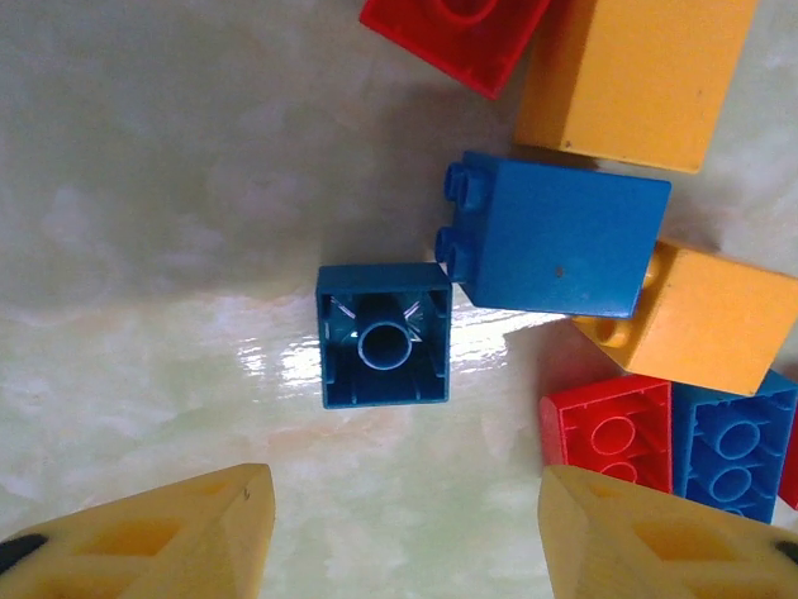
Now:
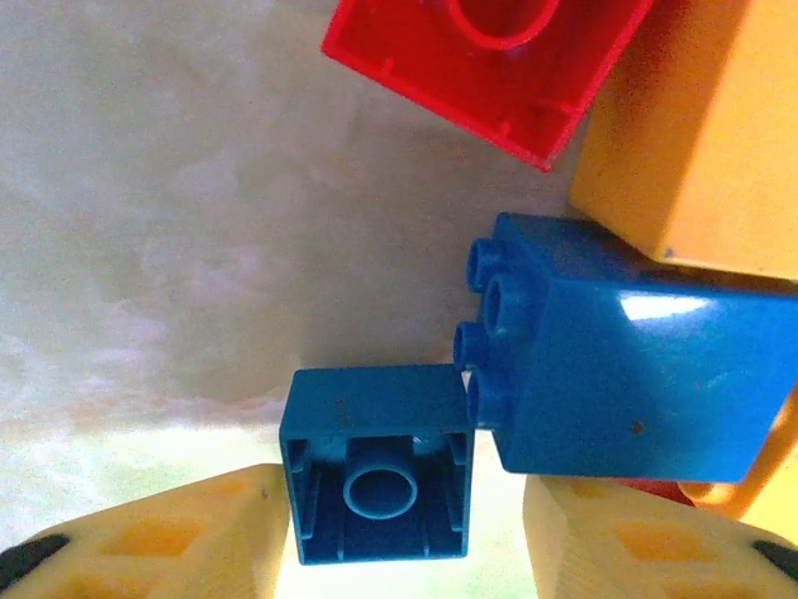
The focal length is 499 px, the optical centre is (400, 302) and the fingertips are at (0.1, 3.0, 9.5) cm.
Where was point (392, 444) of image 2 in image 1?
[393, 310]
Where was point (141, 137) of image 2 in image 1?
[216, 89]
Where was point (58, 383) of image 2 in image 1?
[133, 283]
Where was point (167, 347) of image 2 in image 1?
[220, 253]
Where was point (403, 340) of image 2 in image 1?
[398, 249]
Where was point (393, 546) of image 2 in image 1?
[393, 394]
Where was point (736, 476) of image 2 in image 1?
[626, 310]
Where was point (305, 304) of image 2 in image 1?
[327, 218]
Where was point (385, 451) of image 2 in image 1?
[388, 312]
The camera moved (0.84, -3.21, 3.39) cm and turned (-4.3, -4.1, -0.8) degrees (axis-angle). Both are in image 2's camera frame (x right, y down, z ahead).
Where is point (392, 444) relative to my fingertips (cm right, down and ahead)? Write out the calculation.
In image 1: (393, 310)
Lens distortion: small
With the camera's turn undone = (393, 310) rotated by (4.3, 4.1, 0.8) degrees = (429, 273)
Shift in y = 273 − 444 = -171 px
Pixels from centre = 273 − 302 = -29 px
Depth = (focal length × move down − pixels from centre × move ahead) ÷ shift = (499 × (-3.21) − (-29) × 3.39) ÷ (-171) = (-1601.79 − (-98.31)) ÷ (-171) = -1503.48 ÷ (-171) = 8.8 cm
Right of the camera = (x − centre x) × depth ÷ focal length = (392 − 400) × 8.8 ÷ 499 = -0.1 cm
Down from the camera = (y − centre y) × depth ÷ focal length = (444 − 302) × 8.8 ÷ 499 = 2.5 cm
Offset = (right, down, depth) − fingertips = (-0.1, 2.5, 8.8) − (0.1, 3.0, 9.5) = (-0.2, -0.5, -0.7) cm
If I closed now, would that point be between the fingertips? yes
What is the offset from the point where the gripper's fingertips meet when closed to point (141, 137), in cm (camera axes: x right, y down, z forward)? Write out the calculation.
In image 1: (216, 89)
Lens distortion: small
With the camera's turn undone = (216, 89) rotated by (4.3, 4.1, 0.8) degrees = (253, 47)
Shift in x = 253 − 141 = 112 px
Pixels from centre = 253 − 400 = -147 px
Depth = (focal length × move right − pixels from centre × move ahead) ÷ shift = (499 × 0.84 − (-147) × 3.39) ÷ 112 = (419.16 − (-498.33)) ÷ 112 = 917.49 ÷ 112 = 8.2 cm
Right of the camera = (x − centre x) × depth ÷ focal length = (141 − 400) × 8.2 ÷ 499 = -4.3 cm
Down from the camera = (y − centre y) × depth ÷ focal length = (137 − 302) × 8.2 ÷ 499 = -2.7 cm
Offset = (right, down, depth) − fingertips = (-4.3, -2.7, 8.2) − (0.1, 3.0, 9.5) = (-4.4, -5.7, -1.3) cm
If I closed now, would that point be between the fingertips? no
